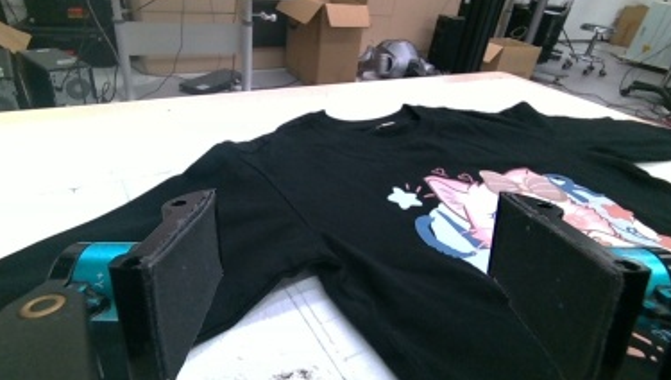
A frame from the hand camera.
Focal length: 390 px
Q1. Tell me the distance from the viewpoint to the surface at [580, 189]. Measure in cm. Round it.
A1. about 36 cm

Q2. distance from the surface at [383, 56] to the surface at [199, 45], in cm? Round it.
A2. about 117 cm

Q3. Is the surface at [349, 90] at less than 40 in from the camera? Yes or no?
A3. yes

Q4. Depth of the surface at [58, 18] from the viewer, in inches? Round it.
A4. about 88 in

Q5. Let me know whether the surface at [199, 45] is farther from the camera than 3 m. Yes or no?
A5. no

